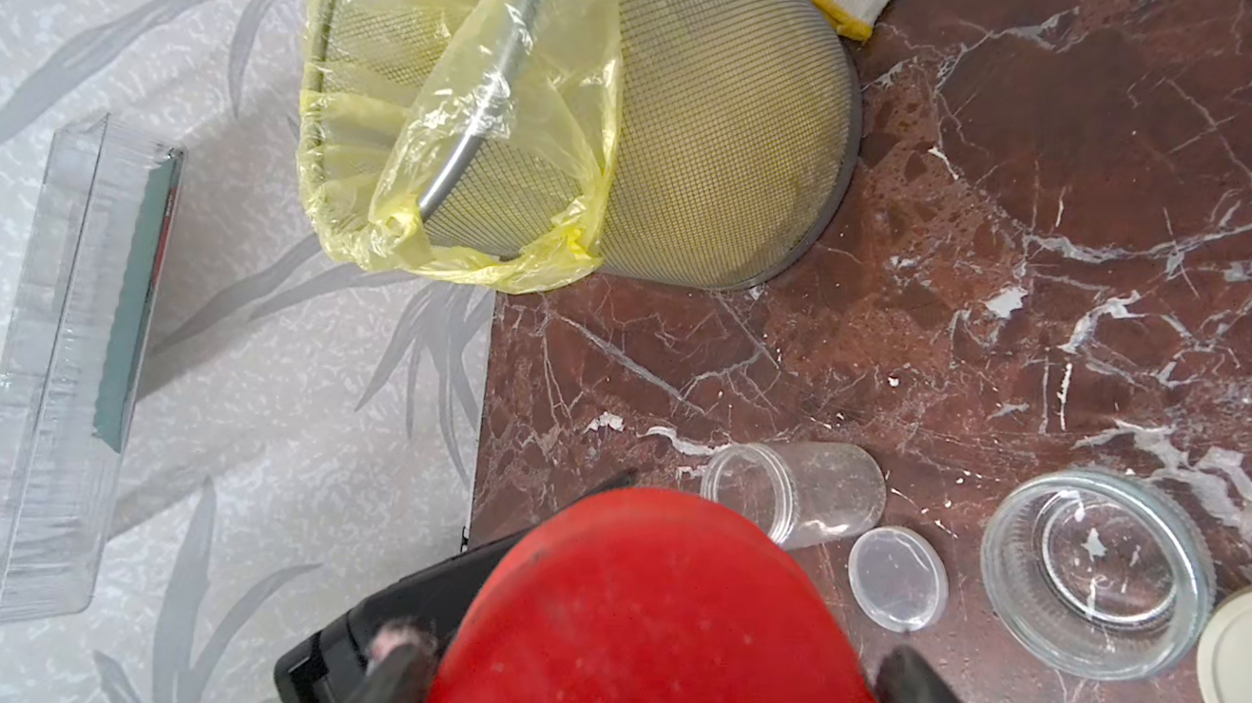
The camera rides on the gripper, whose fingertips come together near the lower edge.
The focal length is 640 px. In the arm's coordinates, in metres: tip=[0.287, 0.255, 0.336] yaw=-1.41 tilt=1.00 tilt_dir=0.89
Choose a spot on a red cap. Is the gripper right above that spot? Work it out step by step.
Red cap: pixel (645, 681)
Spot straight below the gripper: (649, 673)
Error right in the image ≈ 0.017 m
Error up in the image ≈ 0.006 m
Image right, in the arm's axes = (cos(yaw), sin(yaw)) = (cos(-1.41), sin(-1.41)) = (0.160, -0.987)
Image up, in the arm's axes = (-sin(yaw), cos(yaw)) = (0.987, 0.160)
Move = error right × image right + error up × image up = 0.017 × (0.160, -0.987) + 0.006 × (0.987, 0.160) = (0.009, -0.016) m
New position = tip + move = (0.287, 0.255) + (0.009, -0.016) = (0.296, 0.239) m
Distance to move = √(0.009² + (-0.016)²) = 0.018 m
Lined up (within 0.02 m)? 0.018 < 0.02, so yes
